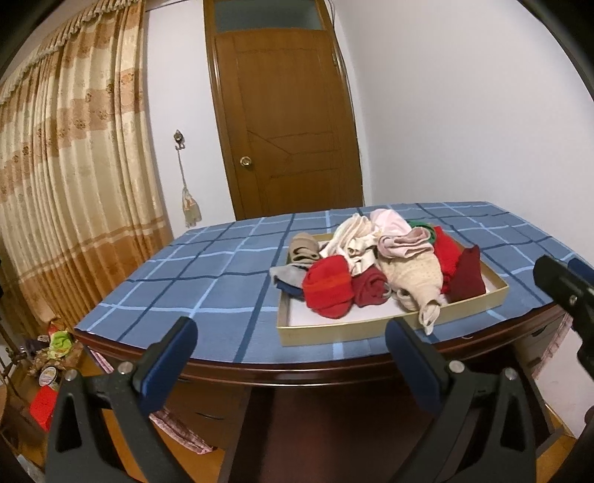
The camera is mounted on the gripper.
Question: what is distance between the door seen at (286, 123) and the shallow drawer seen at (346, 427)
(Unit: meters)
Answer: Roughly 1.465 meters

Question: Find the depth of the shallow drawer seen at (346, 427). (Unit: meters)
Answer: Roughly 0.249 meters

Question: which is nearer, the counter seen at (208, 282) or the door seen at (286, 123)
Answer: The counter

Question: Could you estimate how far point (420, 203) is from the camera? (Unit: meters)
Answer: Roughly 0.660 meters

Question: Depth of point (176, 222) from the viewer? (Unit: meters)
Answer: Roughly 1.314 meters

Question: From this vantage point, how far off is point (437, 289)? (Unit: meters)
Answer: Roughly 0.203 meters

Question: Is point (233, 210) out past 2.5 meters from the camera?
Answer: No

